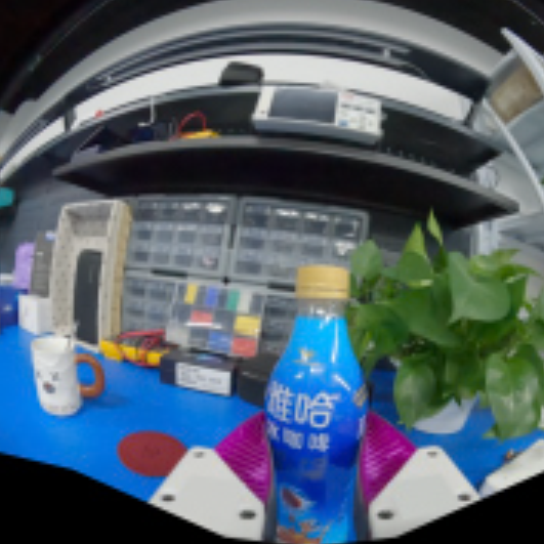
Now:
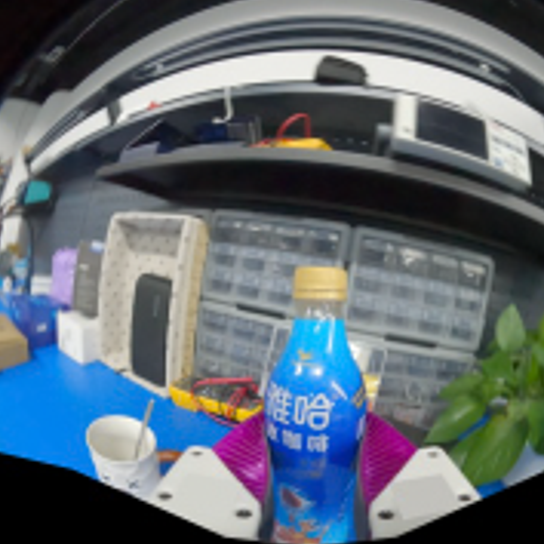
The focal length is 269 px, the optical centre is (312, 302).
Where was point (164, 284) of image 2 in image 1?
[97, 255]
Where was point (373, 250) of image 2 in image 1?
[254, 213]
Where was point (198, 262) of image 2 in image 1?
[123, 237]
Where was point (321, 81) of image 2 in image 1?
[224, 84]
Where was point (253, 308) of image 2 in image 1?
[164, 272]
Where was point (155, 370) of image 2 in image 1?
[90, 331]
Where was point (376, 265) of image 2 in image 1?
[257, 226]
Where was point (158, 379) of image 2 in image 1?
[93, 338]
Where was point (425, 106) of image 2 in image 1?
[282, 90]
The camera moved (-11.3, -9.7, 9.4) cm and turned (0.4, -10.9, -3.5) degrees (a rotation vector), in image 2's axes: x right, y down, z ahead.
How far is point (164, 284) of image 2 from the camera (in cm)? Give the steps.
Match in image 1: (97, 255)
Lens distortion: too large to triangulate
Depth ≈ 43.6 cm
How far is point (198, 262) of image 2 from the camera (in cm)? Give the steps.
Match in image 1: (123, 237)
Lens distortion: too large to triangulate
Depth ≈ 48.4 cm
